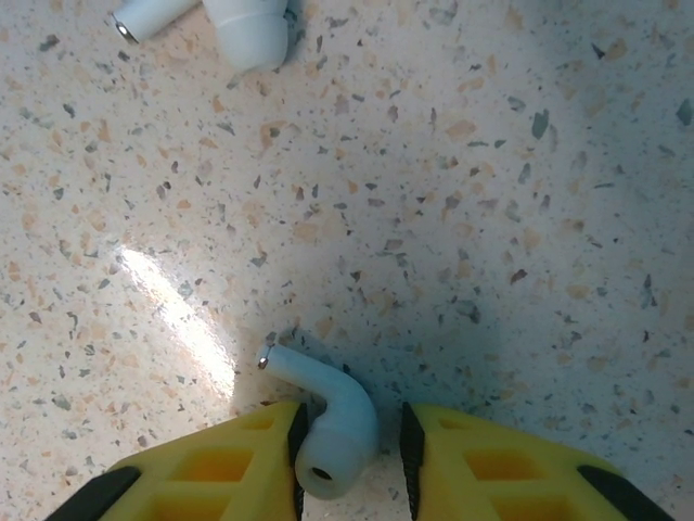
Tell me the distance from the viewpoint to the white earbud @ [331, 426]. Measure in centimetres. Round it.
The depth is 8 cm.
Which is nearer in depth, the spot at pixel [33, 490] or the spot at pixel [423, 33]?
The spot at pixel [423, 33] is closer to the camera.
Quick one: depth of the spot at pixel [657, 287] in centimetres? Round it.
Depth: 8 cm.
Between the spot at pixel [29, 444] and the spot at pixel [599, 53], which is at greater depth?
I'd go with the spot at pixel [29, 444].
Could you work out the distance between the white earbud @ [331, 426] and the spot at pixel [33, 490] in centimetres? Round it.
About 8 cm apart.
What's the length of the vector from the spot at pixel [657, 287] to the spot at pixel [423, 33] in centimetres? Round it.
It's about 7 cm.
